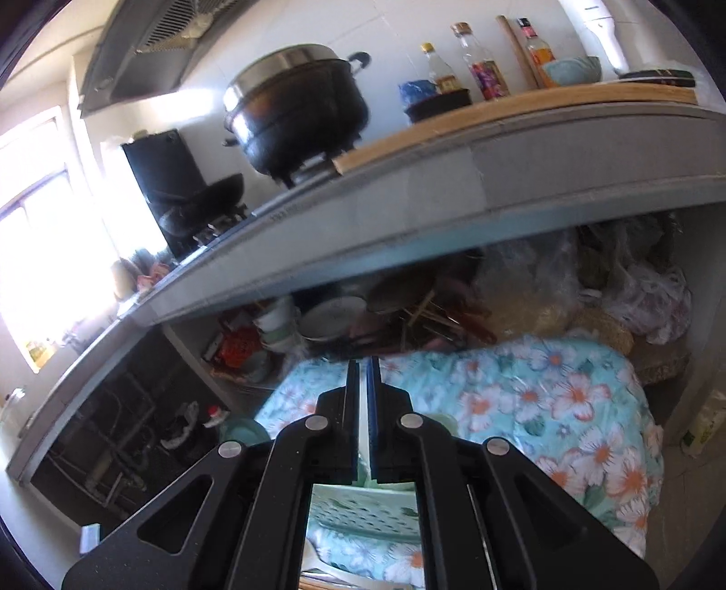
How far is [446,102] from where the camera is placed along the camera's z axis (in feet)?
1.360

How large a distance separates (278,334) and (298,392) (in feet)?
1.273

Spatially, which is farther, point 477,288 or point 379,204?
point 477,288

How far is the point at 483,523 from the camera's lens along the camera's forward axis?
4.9 cm

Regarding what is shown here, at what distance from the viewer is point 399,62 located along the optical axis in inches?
20.71

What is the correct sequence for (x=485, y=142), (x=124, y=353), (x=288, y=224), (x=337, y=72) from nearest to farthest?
(x=485, y=142), (x=288, y=224), (x=337, y=72), (x=124, y=353)

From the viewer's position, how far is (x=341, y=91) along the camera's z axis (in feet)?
1.269

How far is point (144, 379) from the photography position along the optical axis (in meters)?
0.986

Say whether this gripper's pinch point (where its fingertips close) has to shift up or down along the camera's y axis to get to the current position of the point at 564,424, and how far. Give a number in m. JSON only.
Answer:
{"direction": "down", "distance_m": 0.090}

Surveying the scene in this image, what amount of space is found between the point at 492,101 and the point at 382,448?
0.253 meters

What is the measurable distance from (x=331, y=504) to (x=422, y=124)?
32.2 centimetres

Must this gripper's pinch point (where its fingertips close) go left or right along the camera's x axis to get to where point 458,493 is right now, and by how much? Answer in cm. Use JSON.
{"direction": "right", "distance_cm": 2.1}

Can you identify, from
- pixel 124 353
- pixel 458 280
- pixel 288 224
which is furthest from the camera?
pixel 124 353

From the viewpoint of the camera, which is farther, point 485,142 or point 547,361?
point 547,361

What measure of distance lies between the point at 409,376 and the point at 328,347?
0.199m

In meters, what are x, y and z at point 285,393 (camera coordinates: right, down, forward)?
(-0.133, 0.169, 0.470)

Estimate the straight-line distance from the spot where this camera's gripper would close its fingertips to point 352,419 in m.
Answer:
0.045

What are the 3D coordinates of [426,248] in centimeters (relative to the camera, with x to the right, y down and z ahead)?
(7.0, -5.4, 28.3)

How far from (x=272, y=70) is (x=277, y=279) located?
35.9cm

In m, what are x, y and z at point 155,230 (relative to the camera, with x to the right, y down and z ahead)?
(-0.829, -0.281, 0.888)

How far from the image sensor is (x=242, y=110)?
375mm

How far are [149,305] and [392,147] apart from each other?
738mm

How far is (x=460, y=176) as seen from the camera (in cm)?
19.0

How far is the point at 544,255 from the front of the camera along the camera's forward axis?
1.278ft

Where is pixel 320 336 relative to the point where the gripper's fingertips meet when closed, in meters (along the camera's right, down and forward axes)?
(-0.101, 0.057, 0.566)

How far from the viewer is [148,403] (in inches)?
37.91

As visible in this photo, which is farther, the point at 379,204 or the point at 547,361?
the point at 547,361
